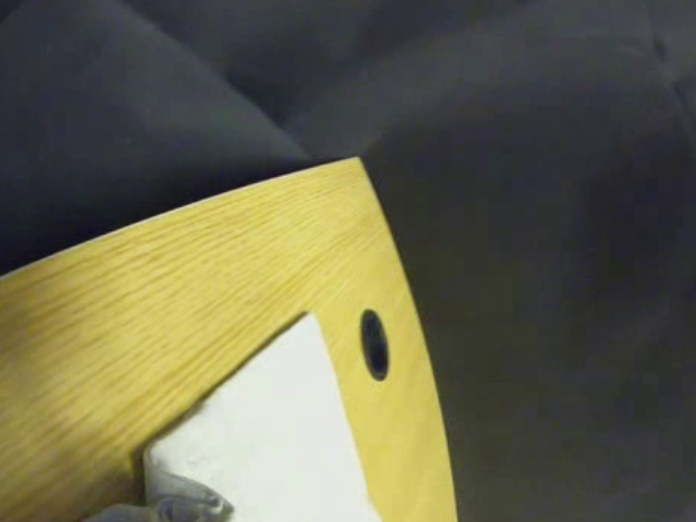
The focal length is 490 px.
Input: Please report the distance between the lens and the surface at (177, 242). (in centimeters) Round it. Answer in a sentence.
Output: The surface at (177, 242) sits 18 centimeters from the camera.
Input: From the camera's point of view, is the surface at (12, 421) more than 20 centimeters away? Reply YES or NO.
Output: NO
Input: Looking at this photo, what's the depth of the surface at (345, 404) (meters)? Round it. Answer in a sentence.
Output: The camera sees the surface at (345, 404) at a depth of 0.28 meters.
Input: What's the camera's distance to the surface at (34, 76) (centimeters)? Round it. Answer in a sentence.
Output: The distance from the camera to the surface at (34, 76) is 27 centimeters.
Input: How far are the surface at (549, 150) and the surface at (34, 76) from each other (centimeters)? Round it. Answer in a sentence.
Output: The distance separating the surface at (549, 150) and the surface at (34, 76) is roughly 38 centimeters.
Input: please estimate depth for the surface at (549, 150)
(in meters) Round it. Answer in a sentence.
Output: The estimated depth of the surface at (549, 150) from the camera is 0.36 meters.
